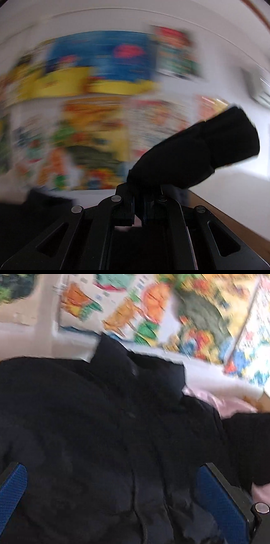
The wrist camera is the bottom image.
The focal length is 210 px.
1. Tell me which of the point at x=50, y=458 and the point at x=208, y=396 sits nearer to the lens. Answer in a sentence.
That would be the point at x=50, y=458.
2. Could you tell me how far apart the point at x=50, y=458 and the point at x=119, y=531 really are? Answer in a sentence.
They're about 137 millimeters apart.
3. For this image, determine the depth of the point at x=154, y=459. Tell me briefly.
354 millimeters.
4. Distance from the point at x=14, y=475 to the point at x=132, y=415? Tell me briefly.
Best guess: 312 millimeters.
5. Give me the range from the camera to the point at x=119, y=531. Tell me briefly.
Around 236 millimeters.
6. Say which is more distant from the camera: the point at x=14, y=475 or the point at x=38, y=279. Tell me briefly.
Probably the point at x=38, y=279.
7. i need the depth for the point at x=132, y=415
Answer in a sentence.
I'd say 396 millimeters.
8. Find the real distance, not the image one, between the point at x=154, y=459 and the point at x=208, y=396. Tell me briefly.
Around 325 millimeters, point to point.
